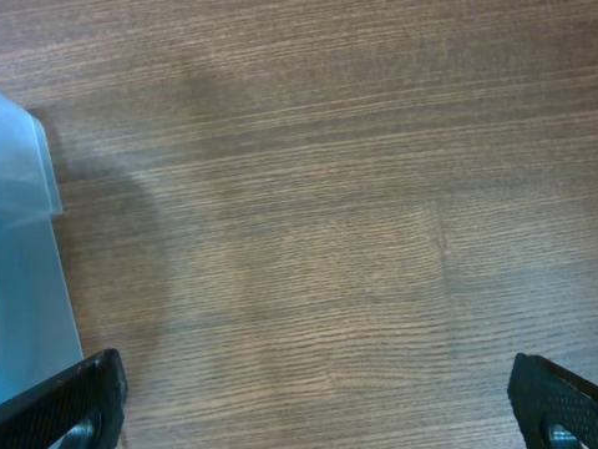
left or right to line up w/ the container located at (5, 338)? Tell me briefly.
Left for the container located at (5, 338).
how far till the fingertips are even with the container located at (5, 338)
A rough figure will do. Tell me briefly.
The container located at (5, 338) is 66 mm ahead.
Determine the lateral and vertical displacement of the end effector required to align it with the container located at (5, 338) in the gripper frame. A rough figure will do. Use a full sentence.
It's 142 mm to the left and 48 mm down in the gripper's frame.
